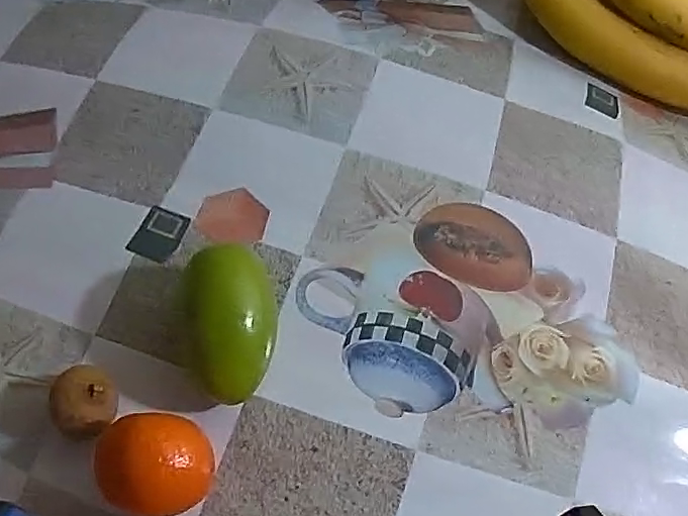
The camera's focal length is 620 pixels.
| the green fruit at (226, 285) - width (millimetres) | 30 |
| the green fruit at (226, 285) length estimate (millimetres) | 55 |
| the green fruit at (226, 285) depth from viewpoint (millimetres) | 209 |
| lens-to-orange at (154, 458) distance (millimetres) | 183 |
